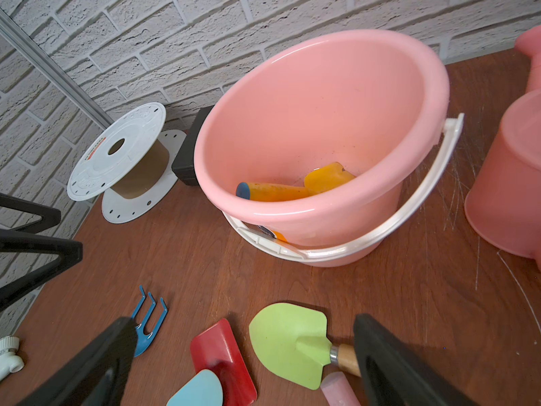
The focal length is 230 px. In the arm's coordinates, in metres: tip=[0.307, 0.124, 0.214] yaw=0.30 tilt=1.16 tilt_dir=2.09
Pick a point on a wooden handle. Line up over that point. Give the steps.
Wooden handle: pixel (347, 358)
Going straight down, the gripper lands at: (332, 363)
Offset right in the image ~ 0.016 m
Offset up in the image ~ 0.002 m
Image right, in the arm's axes = (cos(yaw), sin(yaw)) = (cos(0.30), sin(0.30)) = (0.955, 0.296)
Image up, in the arm's axes = (-sin(yaw), cos(yaw)) = (-0.296, 0.955)
Move = offset right * image right + offset up * image up = 0.016 * (0.955, 0.296) + 0.002 * (-0.296, 0.955) = (0.015, 0.007) m
Goal = tip + move = (0.307, 0.124) + (0.015, 0.007) = (0.322, 0.131) m
Length of the move = sqrt(0.015**2 + 0.007**2) = 0.017 m
Lined up already (within 0.02 m)? 0.017 < 0.02, so yes
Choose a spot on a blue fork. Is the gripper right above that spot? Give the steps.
Blue fork: pixel (144, 341)
Going straight down, the gripper lands at: (332, 363)
Offset right in the image ~ -0.287 m
Offset up in the image ~ 0.032 m
Image right, in the arm's axes = (cos(yaw), sin(yaw)) = (cos(0.30), sin(0.30)) = (0.955, 0.296)
Image up, in the arm's axes = (-sin(yaw), cos(yaw)) = (-0.296, 0.955)
Move = offset right * image right + offset up * image up = -0.287 * (0.955, 0.296) + 0.032 * (-0.296, 0.955) = (-0.284, -0.054) m
Goal = tip + move = (0.307, 0.124) + (-0.284, -0.054) = (0.023, 0.070) m
Length of the move = sqrt((-0.284)**2 + (-0.054)**2) = 0.289 m
Lined up (within 0.02 m)? 0.289 >= 0.02, so no
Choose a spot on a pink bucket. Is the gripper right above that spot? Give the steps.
Pink bucket: pixel (347, 99)
Going straight down, the gripper lands at: (332, 363)
Offset right in the image ~ 0.085 m
Offset up in the image ~ 0.226 m
Image right, in the arm's axes = (cos(yaw), sin(yaw)) = (cos(0.30), sin(0.30)) = (0.955, 0.296)
Image up, in the arm's axes = (-sin(yaw), cos(yaw)) = (-0.296, 0.955)
Move = offset right * image right + offset up * image up = 0.085 * (0.955, 0.296) + 0.226 * (-0.296, 0.955) = (0.014, 0.241) m
Goal = tip + move = (0.307, 0.124) + (0.014, 0.241) = (0.321, 0.365) m
Length of the move = sqrt(0.014**2 + 0.241**2) = 0.241 m
Lined up (within 0.02 m)? 0.241 >= 0.02, so no
